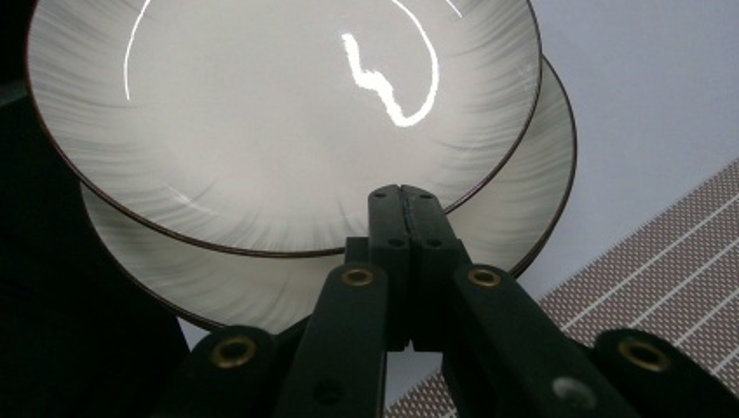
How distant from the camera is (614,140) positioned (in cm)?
18.5

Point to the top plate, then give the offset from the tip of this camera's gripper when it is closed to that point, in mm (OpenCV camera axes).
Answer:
(279, 122), offset (-47, -43, 50)

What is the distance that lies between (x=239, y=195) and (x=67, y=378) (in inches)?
5.46

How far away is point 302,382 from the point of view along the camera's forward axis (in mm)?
48

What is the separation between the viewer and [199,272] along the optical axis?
0.417 ft

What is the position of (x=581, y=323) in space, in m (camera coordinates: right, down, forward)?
(0.079, 0.042, 0.140)

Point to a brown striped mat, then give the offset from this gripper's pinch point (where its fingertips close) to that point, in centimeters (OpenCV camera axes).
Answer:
[680,279], offset (11.4, 2.1, 3.6)

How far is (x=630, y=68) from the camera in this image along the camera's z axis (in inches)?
8.34

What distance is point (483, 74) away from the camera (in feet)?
0.520

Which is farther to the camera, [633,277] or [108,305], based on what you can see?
[108,305]

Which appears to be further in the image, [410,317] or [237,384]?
[410,317]

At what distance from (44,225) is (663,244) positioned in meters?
0.323

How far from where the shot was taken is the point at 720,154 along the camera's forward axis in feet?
0.595

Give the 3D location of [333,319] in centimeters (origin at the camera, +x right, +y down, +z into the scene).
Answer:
(-0.6, 1.8, 6.0)

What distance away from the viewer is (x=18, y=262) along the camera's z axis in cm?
21.0

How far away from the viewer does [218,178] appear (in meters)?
0.150

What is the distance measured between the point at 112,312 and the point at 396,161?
7.00 inches

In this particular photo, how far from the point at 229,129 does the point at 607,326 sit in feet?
0.551

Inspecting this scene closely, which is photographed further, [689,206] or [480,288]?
[689,206]
